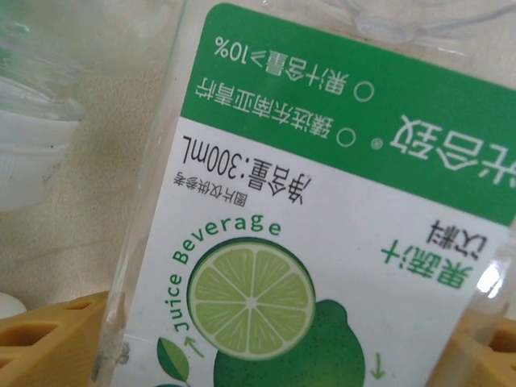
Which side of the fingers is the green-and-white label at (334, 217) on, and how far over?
11 millimeters right

